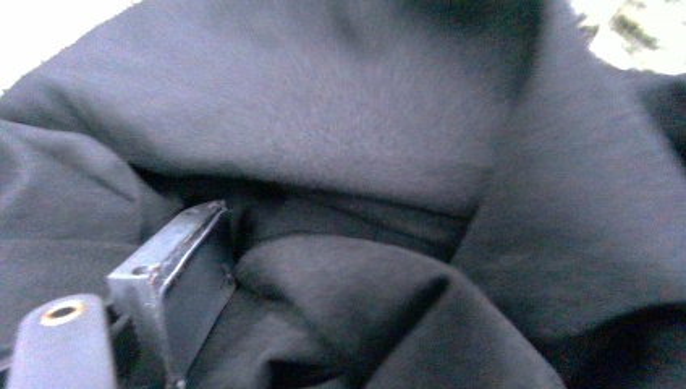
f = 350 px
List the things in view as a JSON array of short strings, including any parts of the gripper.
["dark crumpled cloth", "grey gripper parts"]
The spot at pixel x=154, y=193 is how far from the camera, in mm? Digits only.
112
I want to know how far the black garment at x=389, y=162 is from the spot at pixel x=580, y=201. (Unit: mm) Digits only.
46
camera to the spot at pixel x=49, y=162 distance pls
(Unit: mm) Digits only.
104
The black garment at x=389, y=162 closer than 40 mm to the lens? Yes or no?
no
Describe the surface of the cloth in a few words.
Plain, soft-looking, with folds
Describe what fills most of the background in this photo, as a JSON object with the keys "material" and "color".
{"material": "fabric", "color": "dark grey or black"}
